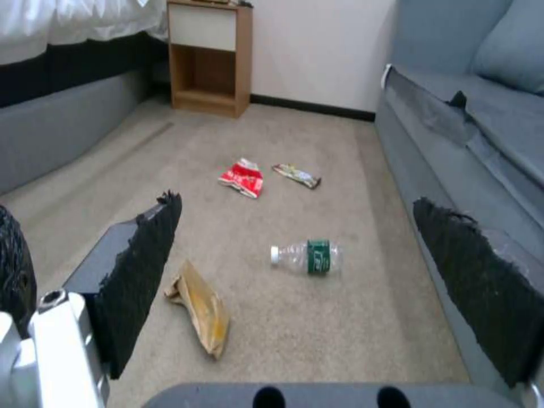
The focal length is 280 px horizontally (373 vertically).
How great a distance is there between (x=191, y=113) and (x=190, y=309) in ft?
3.922

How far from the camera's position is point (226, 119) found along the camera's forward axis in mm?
1537

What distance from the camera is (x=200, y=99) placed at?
157.9 centimetres

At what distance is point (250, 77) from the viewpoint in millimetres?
1783

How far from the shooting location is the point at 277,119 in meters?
1.635

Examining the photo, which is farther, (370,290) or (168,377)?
(370,290)

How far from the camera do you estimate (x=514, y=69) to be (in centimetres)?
107.0

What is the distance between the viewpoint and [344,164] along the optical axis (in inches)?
48.05

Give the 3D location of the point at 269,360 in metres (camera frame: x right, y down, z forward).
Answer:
(-0.004, 0.219, 0.512)

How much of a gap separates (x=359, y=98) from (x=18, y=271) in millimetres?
1752

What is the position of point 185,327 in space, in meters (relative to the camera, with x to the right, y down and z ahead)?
(-0.172, 0.185, 0.548)

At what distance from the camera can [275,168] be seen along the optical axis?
1.120 meters

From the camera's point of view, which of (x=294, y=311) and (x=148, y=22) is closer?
(x=294, y=311)

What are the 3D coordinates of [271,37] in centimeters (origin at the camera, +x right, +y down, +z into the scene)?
(-0.1, -77.1, 169.8)

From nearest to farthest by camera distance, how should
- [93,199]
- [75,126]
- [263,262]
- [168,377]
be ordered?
1. [168,377]
2. [263,262]
3. [93,199]
4. [75,126]

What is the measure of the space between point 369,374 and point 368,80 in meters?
1.479

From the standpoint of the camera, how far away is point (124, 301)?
0.225ft

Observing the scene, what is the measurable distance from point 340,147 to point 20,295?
1.283 metres

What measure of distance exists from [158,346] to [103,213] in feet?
1.455

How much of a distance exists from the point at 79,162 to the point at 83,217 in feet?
1.095

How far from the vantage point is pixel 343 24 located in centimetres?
159.8

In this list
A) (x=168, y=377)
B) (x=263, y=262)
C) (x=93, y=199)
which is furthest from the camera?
(x=93, y=199)
